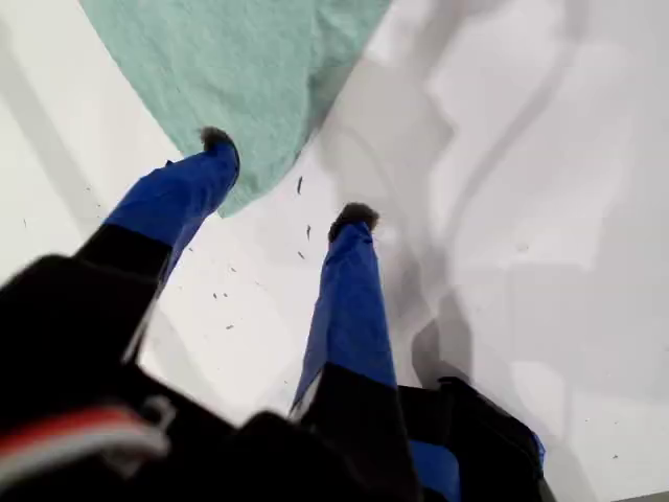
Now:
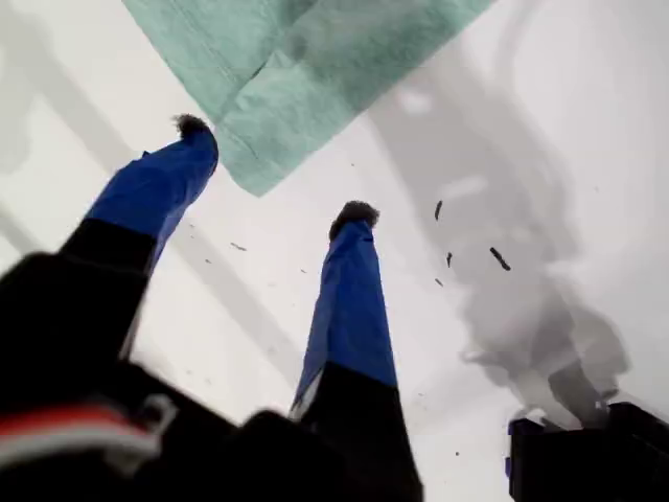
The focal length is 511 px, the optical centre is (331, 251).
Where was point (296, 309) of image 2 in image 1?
[180, 282]
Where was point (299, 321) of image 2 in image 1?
[182, 296]
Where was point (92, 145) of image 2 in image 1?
[19, 116]
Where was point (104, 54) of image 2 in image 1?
[47, 35]
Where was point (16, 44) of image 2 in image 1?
out of view
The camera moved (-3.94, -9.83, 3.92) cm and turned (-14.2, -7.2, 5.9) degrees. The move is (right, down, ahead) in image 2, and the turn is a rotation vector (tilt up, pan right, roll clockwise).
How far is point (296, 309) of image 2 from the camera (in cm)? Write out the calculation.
Match in image 1: (180, 282)
Lens distortion: small
With the camera's turn undone = (180, 282) rotated by (14.2, 7.2, -5.9) degrees = (244, 167)
Shift in y = 167 - 309 = -142 px
Pixels from centre = 167 - 251 = -84 px
Depth = (focal length * move down - pixels from centre * move ahead) / shift = (511 * (-9.83) - (-84) * 3.92) / (-142) = (-5023.13 - (-329.28)) / (-142) = -4693.85 / (-142) = 33.1 cm
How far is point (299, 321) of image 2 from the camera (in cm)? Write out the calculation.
Match in image 1: (182, 296)
Lens distortion: small
With the camera's turn undone = (182, 296) rotated by (14.2, 7.2, -5.9) degrees = (248, 181)
Shift in y = 181 - 321 = -140 px
Pixels from centre = 181 - 251 = -70 px
Depth = (focal length * move down - pixels from centre * move ahead) / shift = (511 * (-9.83) - (-70) * 3.92) / (-140) = (-5023.13 - (-274.4)) / (-140) = -4748.73 / (-140) = 33.9 cm
